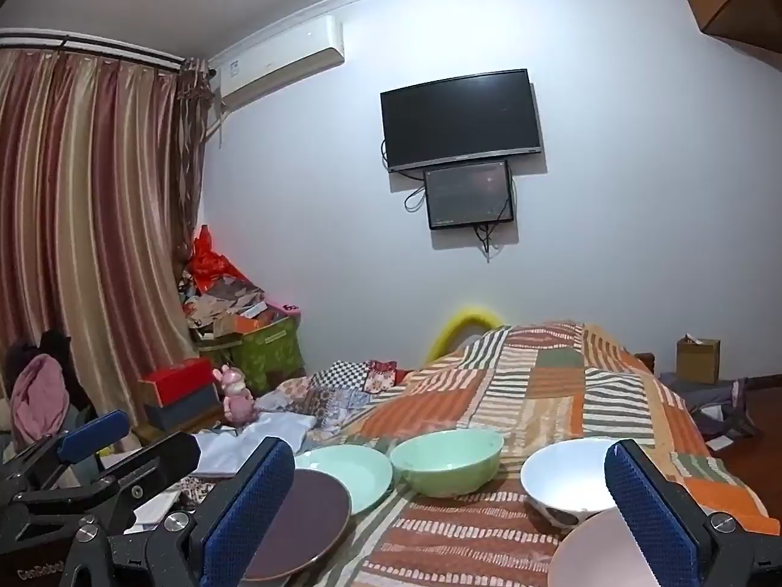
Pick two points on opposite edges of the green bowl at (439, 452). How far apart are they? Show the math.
Real span ≈ 11.6 cm
Edges: (400, 471), (500, 455)
Apparent span = √((500 - 400)² + (471 - 455)²) = 101 px
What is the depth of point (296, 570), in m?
0.275
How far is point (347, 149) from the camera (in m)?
1.722
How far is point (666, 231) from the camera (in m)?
1.518
